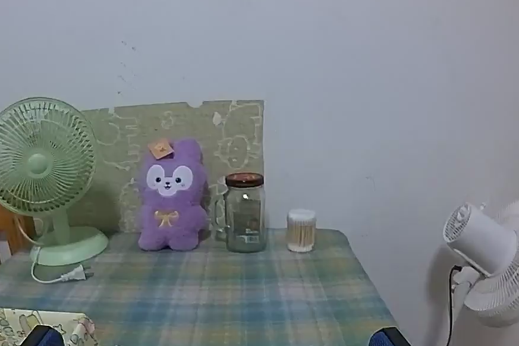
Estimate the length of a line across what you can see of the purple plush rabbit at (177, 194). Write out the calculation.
Actual span ≈ 12.0 cm
Edge pixels: (141, 194), (203, 194)
Span in the image = 203 − 141 = 62 px
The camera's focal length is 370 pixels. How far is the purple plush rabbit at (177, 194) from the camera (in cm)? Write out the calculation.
Distance = focal length × actual span / span in the image = 370 × 12.0 / 62 = 71.6 cm
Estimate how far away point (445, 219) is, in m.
0.764
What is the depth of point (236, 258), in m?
0.673
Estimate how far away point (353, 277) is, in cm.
57.7
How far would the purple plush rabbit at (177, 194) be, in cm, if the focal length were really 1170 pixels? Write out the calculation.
Distance = focal length × actual span / span in the image = 1170 × 12.0 / 62 = 226.5 cm
